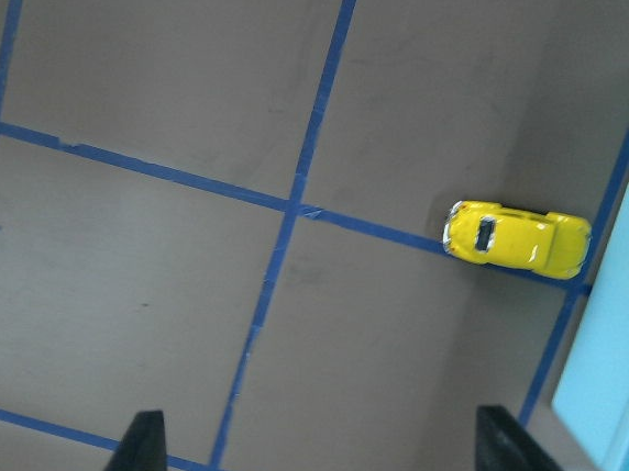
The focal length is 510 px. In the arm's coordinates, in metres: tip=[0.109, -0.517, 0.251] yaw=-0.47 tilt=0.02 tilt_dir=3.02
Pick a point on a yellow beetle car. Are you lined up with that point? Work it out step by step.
Yellow beetle car: at (547, 245)
Where the gripper would land: (302, 274)
Error right in the picture ~ 0.178 m
Error up in the picture ~ 0.025 m
Picture right, in the arm's axes = (cos(yaw), sin(yaw)) = (cos(-0.47), sin(-0.47)) = (0.892, -0.453)
Picture up, in the arm's axes = (-sin(yaw), cos(yaw)) = (0.453, 0.892)
Move = error right * picture right + error up * picture up = 0.178 * (0.892, -0.453) + 0.025 * (0.453, 0.892) = (0.170, -0.058) m
New position = tip + move = (0.109, -0.517) + (0.170, -0.058) = (0.279, -0.575) m
Length of the move = sqrt(0.170**2 + (-0.058)**2) = 0.180 m
Lined up (within 0.02 m)? 0.180 >= 0.02, so no
